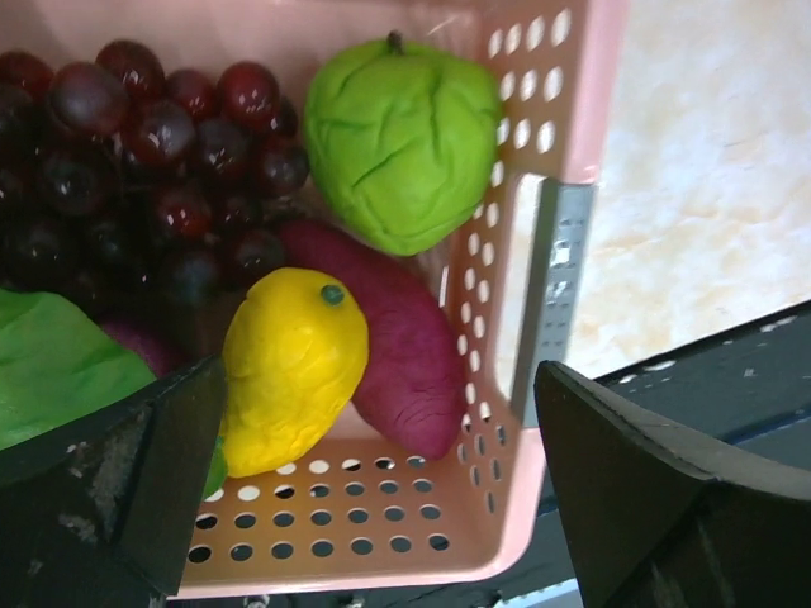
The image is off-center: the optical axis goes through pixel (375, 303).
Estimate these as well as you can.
<question>Using the camera axes x right, y down, z forward, what are the x, y, z coordinates of the green apple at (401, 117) in mm?</question>
<answer>(7, -54, 160)</answer>
<question>Suppose the fingertips of the gripper sit at the origin. Along the camera axes, x right, y down, z forward, where is the sweet potato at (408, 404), in mm?</question>
<answer>(13, 19, 61)</answer>
